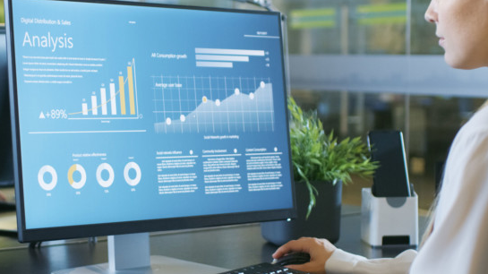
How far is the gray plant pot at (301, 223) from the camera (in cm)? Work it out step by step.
Edges: (261, 224), (340, 223)
Real span ≈ 17.1 cm
Span in the image = √((340 − 261)² + (224 − 223)²) = 79 px
Focal length ≈ 830 px
Distance from the camera = focal length × real span / span in the image = 830 × 17.1 / 79 = 179.7 cm
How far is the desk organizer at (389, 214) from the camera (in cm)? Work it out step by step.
Edges: (371, 188), (371, 246)
Real span ≈ 12.6 cm
Span in the image = 246 − 188 = 58 px
Distance from the camera = focal length × real span / span in the image = 830 × 12.6 / 58 = 180.3 cm
